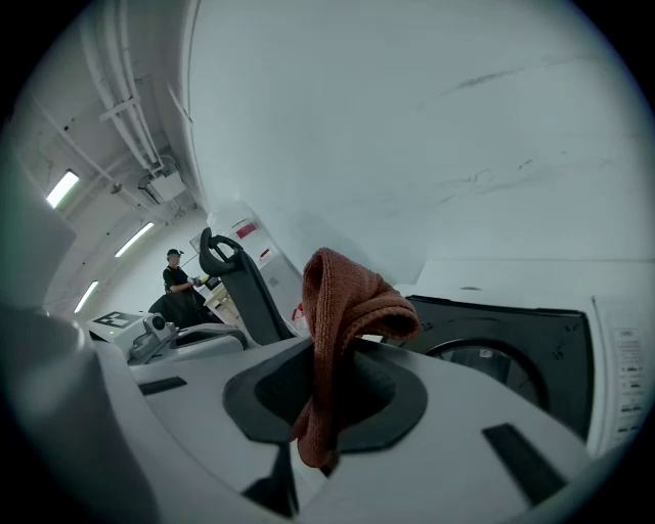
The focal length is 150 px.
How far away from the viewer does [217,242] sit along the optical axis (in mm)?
519

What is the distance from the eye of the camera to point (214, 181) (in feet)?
3.892

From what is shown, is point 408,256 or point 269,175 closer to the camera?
point 408,256

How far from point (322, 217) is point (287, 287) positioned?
696mm

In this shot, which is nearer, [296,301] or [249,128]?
[249,128]

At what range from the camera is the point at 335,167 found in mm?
351

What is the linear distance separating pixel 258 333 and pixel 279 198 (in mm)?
605

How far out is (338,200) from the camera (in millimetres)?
421

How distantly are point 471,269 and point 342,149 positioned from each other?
1.236 feet

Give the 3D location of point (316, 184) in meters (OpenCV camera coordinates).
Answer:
(-0.038, -0.229, 0.433)

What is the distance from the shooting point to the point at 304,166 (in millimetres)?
414

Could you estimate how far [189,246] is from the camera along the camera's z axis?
11.177 ft

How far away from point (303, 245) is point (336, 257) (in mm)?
685

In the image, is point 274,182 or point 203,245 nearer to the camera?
point 203,245

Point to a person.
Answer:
(177,272)

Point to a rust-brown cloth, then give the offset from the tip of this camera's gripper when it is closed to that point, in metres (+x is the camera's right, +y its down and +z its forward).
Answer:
(343, 307), offset (0.015, -0.026, -0.019)

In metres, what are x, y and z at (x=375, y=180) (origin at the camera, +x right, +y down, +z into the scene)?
(0.100, -0.177, 0.310)

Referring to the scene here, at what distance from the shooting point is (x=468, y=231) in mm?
237

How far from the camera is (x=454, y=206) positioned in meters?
0.229

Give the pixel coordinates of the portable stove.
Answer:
[512,348]
